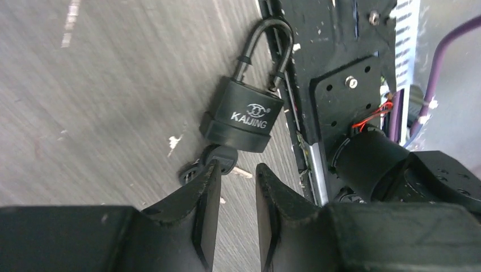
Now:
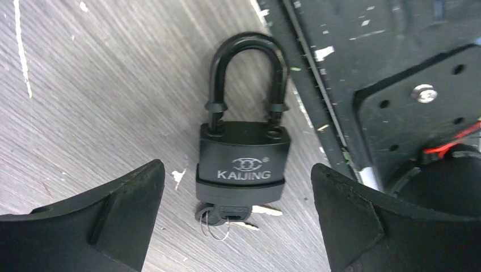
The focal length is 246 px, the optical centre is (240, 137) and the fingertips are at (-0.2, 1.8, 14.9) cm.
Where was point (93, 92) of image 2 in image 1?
[125, 51]
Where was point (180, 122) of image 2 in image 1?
[189, 88]
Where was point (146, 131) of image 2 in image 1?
[158, 94]
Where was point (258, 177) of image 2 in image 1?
[258, 125]
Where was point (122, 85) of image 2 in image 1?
[150, 49]
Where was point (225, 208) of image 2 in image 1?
[217, 157]
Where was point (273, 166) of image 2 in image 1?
[269, 119]
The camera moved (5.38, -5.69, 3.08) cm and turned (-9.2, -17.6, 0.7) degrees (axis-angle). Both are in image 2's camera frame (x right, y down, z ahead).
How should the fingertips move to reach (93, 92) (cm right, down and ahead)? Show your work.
Match in image 1: (125, 51)
Lens distortion: small
Corrected for the turn = (125, 51) rotated by (9.2, 17.6, -0.7) degrees = (202, 15)
Parallax in x = 202 − 93 = 109 px
Pixels from centre = 202 − 240 = -38 px
Depth = (focal length × move right − pixels from centre × move ahead) ÷ parallax = (246 × 5.38 − (-38) × 3.08) ÷ 109 = (1323.48 − (-117.04)) ÷ 109 = 1440.52 ÷ 109 = 13.2 cm
Right of the camera = (x − centre x) × depth ÷ focal length = (93 − 240) × 13.2 ÷ 246 = -7.9 cm
Down from the camera = (y − centre y) × depth ÷ focal length = (92 − 137) × 13.2 ÷ 246 = -2.4 cm
From the fingertips = (right, down, depth) − fingertips = (-7.9, -2.4, 13.2) − (-0.2, 1.8, 14.9) = (-7.7, -4.2, -1.7) cm
Would closing now pinch that exact spot? no
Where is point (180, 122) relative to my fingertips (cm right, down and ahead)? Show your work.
Match in image 1: (189, 88)
Lens distortion: small
Corrected for the turn = (189, 88) rotated by (9.2, 17.6, -0.7) degrees = (264, 46)
Parallax in x = 264 − 180 = 84 px
Pixels from centre = 264 − 240 = 24 px
Depth = (focal length × move right − pixels from centre × move ahead) ÷ parallax = (246 × 5.38 − 24 × 3.08) ÷ 84 = (1323.48 − 73.92) ÷ 84 = 1249.56 ÷ 84 = 14.9 cm
Right of the camera = (x − centre x) × depth ÷ focal length = (180 − 240) × 14.9 ÷ 246 = -3.6 cm
Down from the camera = (y − centre y) × depth ÷ focal length = (122 − 137) × 14.9 ÷ 246 = -0.9 cm
From the fingertips = (right, down, depth) − fingertips = (-3.6, -0.9, 14.9) − (-0.2, 1.8, 14.9) = (-3.4, -2.7, 0.0) cm
Would closing now pinch that exact spot? no
